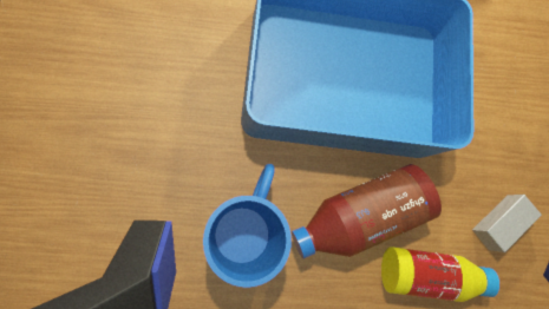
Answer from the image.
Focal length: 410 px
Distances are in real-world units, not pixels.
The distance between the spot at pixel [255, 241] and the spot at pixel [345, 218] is 10.3 cm.
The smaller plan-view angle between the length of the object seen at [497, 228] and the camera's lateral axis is 39°.
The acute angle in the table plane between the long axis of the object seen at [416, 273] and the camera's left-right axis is 7°.
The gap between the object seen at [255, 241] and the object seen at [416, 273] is 12.3 cm.
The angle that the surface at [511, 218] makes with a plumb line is 89°.
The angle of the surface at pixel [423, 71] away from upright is 90°.
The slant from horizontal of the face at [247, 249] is 0°.
